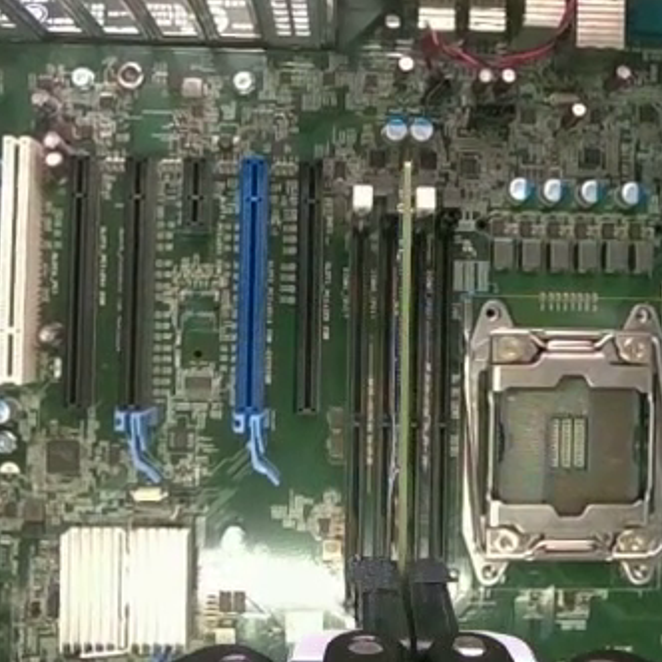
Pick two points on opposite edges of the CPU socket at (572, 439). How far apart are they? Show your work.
Real size ≈ 8.3 cm
Opposite edges: (572, 330), (572, 559)
Size in the image = 559 − 330 = 229 px
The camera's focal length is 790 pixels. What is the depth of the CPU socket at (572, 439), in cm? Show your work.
Depth = focal length × real size ÷ size in the image = 790 × 8.3 ÷ 229 = 28.6 cm
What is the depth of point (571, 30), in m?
0.268
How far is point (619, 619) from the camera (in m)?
0.290
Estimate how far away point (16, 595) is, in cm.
28.1
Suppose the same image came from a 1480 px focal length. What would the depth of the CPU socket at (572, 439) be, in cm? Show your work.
Depth = focal length × real size ÷ size in the image = 1480 × 8.3 ÷ 229 = 53.6 cm
